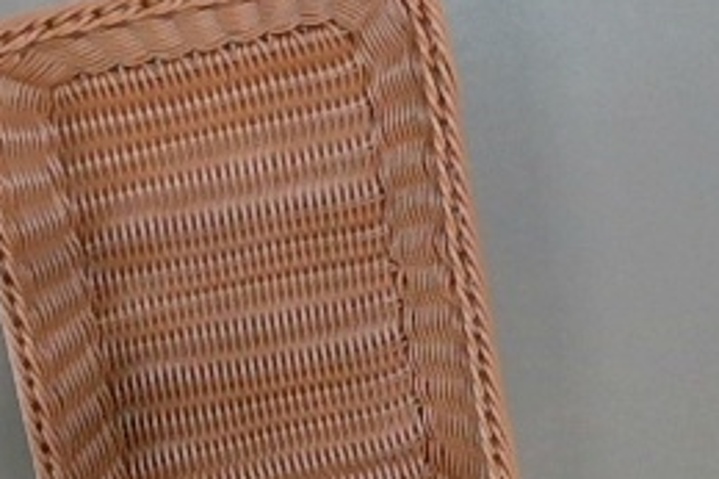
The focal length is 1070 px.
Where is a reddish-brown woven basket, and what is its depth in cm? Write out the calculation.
Pixel: (217, 164)
Edges: (11, 350), (478, 257)
Span in pixels = sqrt((478 - 11)^2 + (350 - 257)^2) = 476 px
True span ≈ 24.2 cm
Distance from the camera = focal length * true span / span in pixels = 1070 * 24.2 / 476 = 54.4 cm
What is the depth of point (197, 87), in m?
0.582
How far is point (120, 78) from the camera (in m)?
0.581
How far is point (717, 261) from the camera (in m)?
0.595
